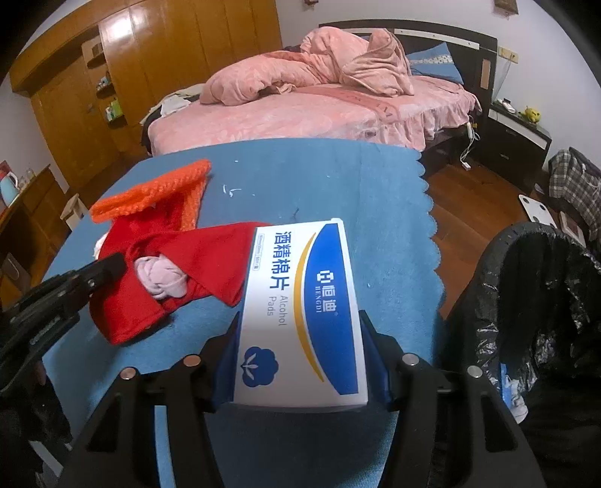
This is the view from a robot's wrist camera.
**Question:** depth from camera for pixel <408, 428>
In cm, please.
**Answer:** 4 cm

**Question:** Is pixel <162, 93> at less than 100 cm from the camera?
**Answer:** no

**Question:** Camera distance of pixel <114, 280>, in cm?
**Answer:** 13 cm

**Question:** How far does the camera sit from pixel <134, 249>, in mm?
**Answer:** 147 mm

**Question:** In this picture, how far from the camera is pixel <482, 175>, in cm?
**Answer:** 108 cm

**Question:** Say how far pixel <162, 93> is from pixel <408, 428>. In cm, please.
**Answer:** 322 cm

